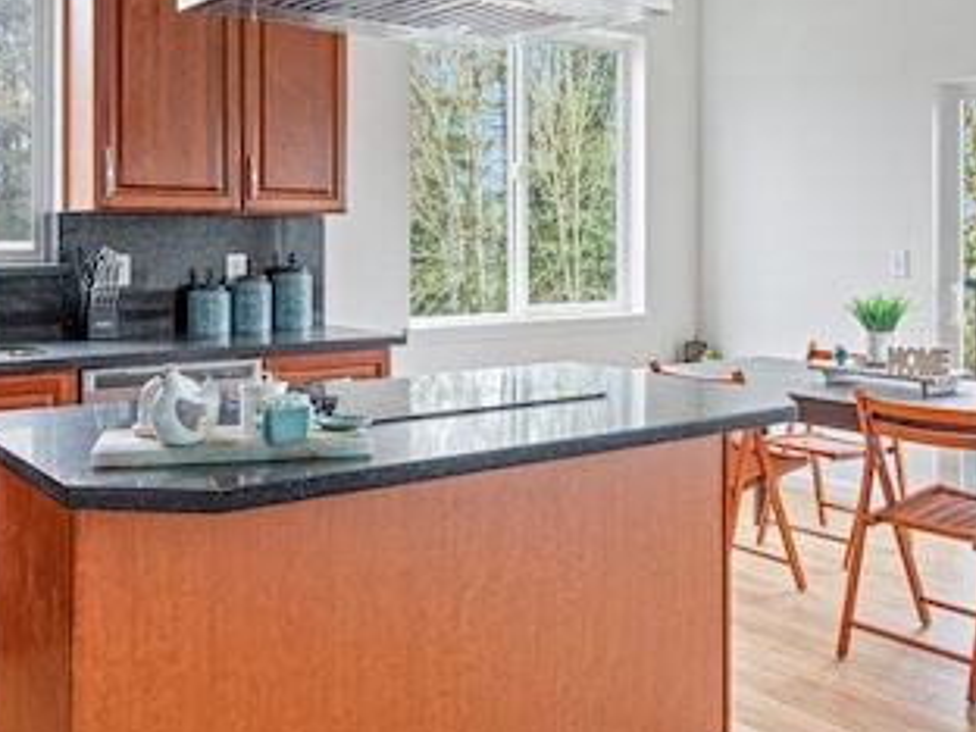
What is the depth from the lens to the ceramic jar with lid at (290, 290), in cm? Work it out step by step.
Edges: (289, 253), (297, 336)
Real size parallel to the image plane ≈ 32.0 cm
Size in the image = √((297 - 289)² + (336 - 253)²) = 83 px
Focal length ≈ 1140 px
Depth = focal length · real size / size in the image = 1140 · 32.0 / 83 = 439.5 cm
